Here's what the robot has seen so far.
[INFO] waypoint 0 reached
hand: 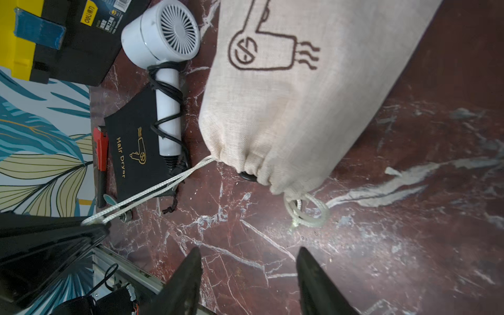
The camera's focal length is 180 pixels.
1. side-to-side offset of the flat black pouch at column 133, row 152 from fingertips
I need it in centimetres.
Left: 25.6 centimetres
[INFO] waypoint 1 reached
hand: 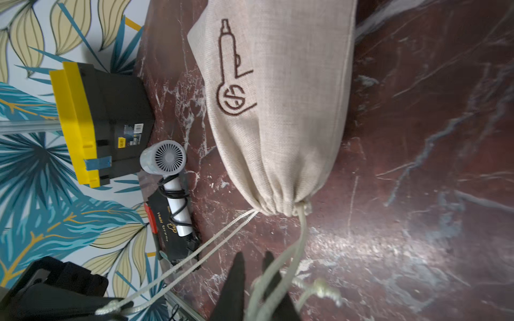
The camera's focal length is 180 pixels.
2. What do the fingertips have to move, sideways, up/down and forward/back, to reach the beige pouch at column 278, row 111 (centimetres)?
Right: 1.4 centimetres; up: 6.3 centimetres; forward: 4.4 centimetres
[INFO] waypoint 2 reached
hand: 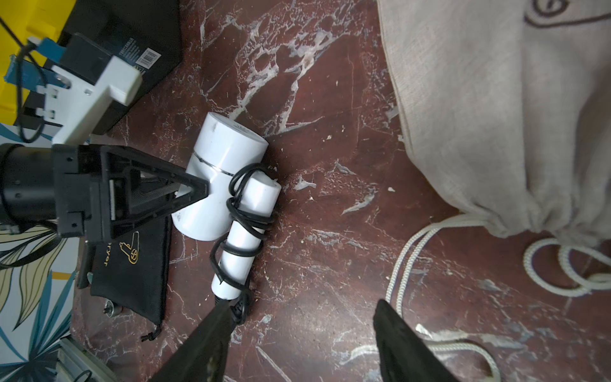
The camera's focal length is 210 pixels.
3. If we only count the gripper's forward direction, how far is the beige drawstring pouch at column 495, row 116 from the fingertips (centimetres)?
3.1 centimetres
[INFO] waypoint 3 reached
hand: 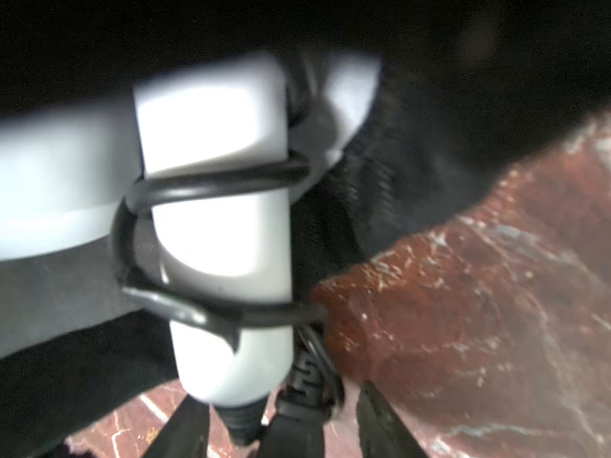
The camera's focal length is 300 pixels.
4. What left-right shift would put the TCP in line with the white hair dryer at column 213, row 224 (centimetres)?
Left: 1.4 centimetres
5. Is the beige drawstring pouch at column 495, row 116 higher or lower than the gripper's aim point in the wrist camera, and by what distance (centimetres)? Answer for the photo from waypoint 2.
Up: 7.3 centimetres
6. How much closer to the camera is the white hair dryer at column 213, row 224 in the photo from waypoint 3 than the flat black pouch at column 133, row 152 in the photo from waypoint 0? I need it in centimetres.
33.4 centimetres
